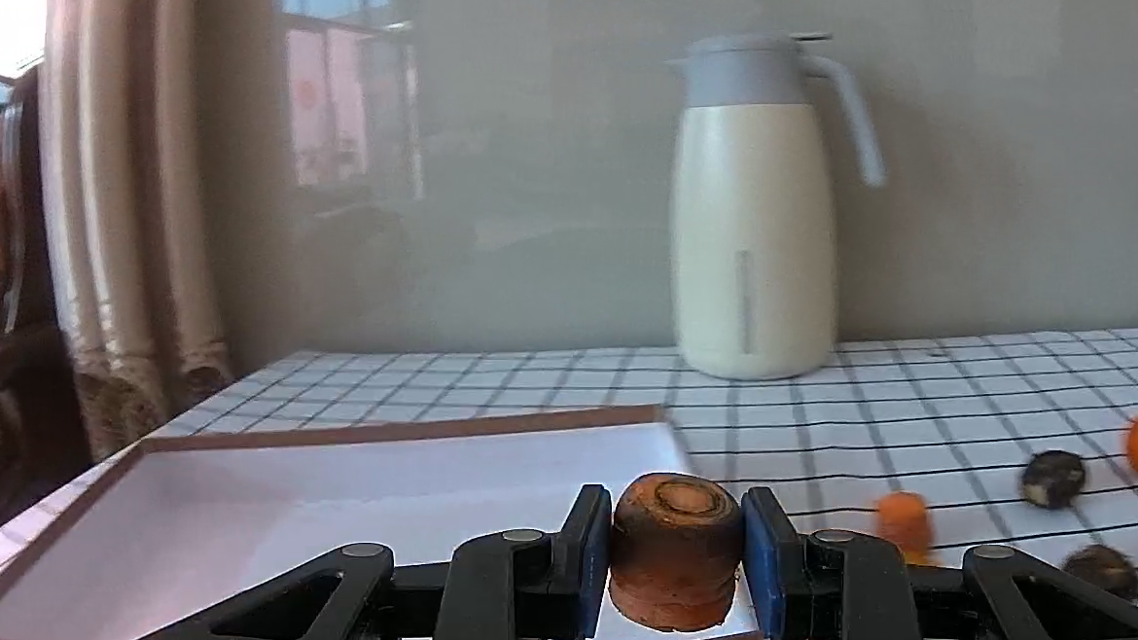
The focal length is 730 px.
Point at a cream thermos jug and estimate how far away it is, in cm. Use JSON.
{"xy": [751, 173], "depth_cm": 53.6}
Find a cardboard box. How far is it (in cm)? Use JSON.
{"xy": [183, 524], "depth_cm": 34.5}
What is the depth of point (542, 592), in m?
0.099
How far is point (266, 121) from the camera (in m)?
0.676
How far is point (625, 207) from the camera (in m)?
0.669
